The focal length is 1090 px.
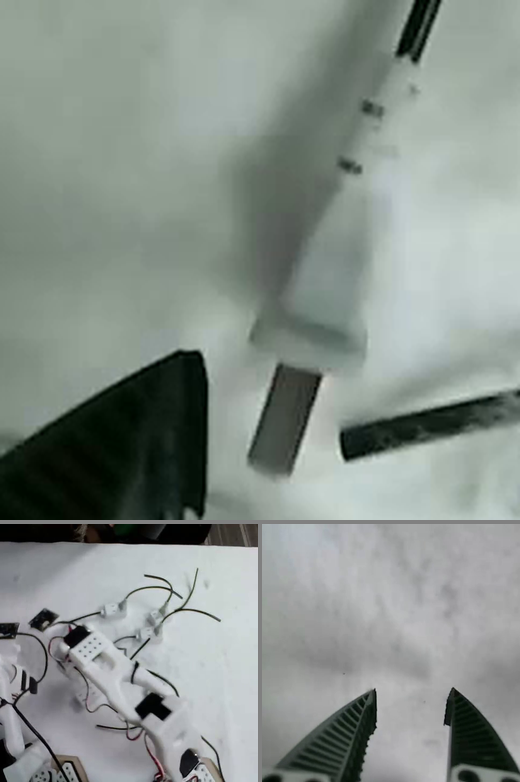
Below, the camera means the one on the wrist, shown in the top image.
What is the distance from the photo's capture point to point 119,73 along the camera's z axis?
0.468ft

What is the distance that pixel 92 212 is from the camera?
0.148m

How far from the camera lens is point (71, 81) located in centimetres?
14.3

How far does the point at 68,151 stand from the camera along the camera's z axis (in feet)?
0.479

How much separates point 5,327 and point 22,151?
0.084 ft

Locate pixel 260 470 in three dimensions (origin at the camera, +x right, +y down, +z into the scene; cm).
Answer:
(0.0, 2.9, 15.3)

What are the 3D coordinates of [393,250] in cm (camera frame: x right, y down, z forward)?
(1.8, -0.1, 15.0)

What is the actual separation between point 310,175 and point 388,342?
27 mm

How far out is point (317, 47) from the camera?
0.463ft

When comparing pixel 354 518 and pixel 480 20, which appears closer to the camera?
pixel 480 20

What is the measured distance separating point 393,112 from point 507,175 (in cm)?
1.8

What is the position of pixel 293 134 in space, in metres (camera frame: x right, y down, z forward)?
(0.005, -0.017, 0.145)

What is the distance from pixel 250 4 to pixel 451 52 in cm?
2.7

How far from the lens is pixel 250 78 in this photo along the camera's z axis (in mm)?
143

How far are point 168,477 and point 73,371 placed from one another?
35 millimetres

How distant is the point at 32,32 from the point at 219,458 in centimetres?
6.6

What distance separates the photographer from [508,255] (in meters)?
0.150

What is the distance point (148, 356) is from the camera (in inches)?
6.11

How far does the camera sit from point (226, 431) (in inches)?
6.25
